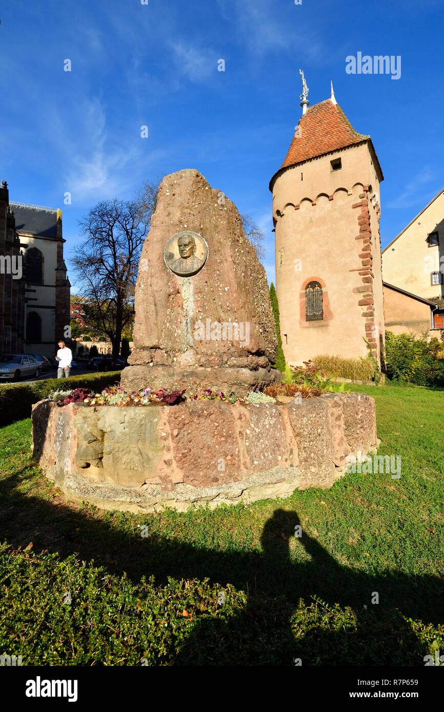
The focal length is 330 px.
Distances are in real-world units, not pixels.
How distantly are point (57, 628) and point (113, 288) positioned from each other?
23471mm

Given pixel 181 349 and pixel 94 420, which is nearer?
pixel 94 420

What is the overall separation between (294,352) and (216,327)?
1234cm

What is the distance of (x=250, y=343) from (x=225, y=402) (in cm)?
124

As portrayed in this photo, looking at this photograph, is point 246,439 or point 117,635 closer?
point 117,635

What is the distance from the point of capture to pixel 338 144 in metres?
15.6

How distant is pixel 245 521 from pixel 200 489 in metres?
0.58

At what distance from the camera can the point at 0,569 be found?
2.06 metres

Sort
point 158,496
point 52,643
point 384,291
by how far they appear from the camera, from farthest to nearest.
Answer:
point 384,291 → point 158,496 → point 52,643

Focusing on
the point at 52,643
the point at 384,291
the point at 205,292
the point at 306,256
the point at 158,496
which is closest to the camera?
the point at 52,643

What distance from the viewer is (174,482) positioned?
363 centimetres

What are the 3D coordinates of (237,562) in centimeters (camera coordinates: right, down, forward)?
(14, 180, 285)

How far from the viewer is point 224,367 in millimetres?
4941

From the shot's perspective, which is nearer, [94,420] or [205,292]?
[94,420]

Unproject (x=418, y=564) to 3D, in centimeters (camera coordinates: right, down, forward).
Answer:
(173, 184, 289)

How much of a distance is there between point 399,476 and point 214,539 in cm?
290

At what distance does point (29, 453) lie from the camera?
5.58m

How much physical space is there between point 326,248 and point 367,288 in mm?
2916

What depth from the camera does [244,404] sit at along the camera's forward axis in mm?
4051

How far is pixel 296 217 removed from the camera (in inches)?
663

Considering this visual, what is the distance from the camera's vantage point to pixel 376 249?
16.6 meters

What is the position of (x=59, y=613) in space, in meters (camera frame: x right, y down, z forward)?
(-0.85, 1.35, 1.71)

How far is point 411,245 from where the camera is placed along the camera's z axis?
25422 millimetres
